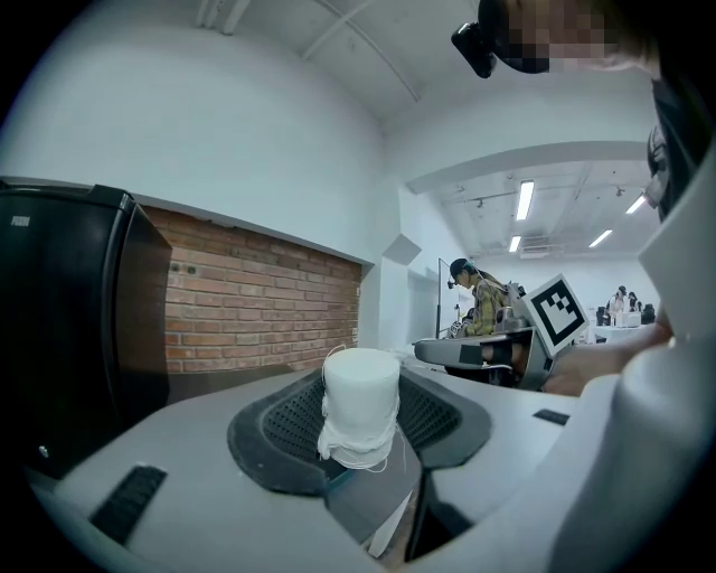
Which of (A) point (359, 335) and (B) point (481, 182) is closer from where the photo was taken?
(A) point (359, 335)

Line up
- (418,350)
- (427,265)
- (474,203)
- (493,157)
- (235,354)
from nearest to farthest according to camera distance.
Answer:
(418,350), (235,354), (493,157), (427,265), (474,203)

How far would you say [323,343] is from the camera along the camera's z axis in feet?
3.383

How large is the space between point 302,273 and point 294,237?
0.228m

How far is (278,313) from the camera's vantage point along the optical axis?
2.718ft

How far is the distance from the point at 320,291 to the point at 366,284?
38.1 cm

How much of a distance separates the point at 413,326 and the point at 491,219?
11.027 ft

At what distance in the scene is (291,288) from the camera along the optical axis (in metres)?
0.894

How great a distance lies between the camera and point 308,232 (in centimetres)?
83.7

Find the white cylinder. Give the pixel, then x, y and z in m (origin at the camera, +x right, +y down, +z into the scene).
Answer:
(361, 403), at (0.001, 0.074, 0.093)

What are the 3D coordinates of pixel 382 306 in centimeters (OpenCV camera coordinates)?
(15.9, 15.2, 119.7)

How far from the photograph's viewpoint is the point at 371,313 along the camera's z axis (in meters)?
1.208

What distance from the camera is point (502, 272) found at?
3936 millimetres

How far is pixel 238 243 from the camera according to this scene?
692 mm

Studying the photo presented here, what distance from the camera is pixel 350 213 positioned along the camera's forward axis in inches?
42.57

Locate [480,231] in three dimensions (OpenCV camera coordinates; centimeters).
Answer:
(304.5, -136.3, 363.5)

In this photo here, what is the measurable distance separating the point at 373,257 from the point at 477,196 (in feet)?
9.022

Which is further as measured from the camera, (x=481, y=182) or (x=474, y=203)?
(x=474, y=203)
